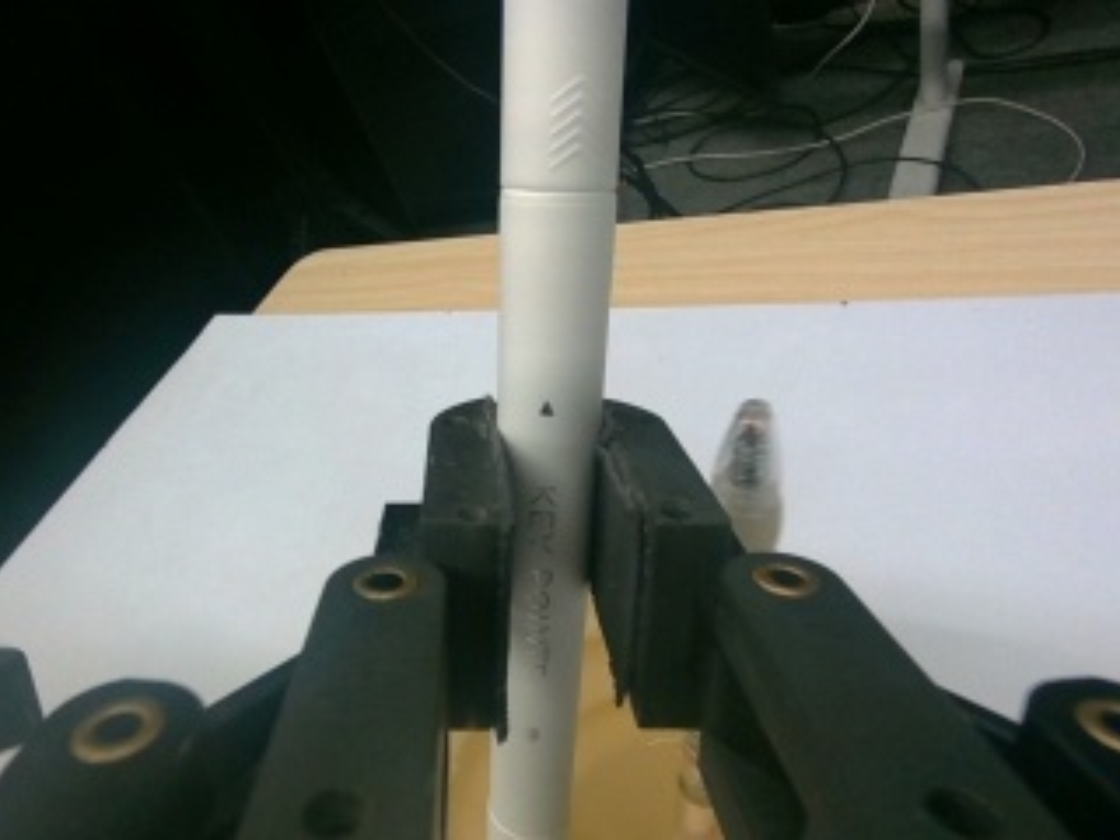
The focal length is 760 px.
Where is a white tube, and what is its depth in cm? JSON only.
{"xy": [561, 358], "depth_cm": 9.0}
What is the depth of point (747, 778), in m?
0.066
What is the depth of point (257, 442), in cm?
40.5
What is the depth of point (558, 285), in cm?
8.8
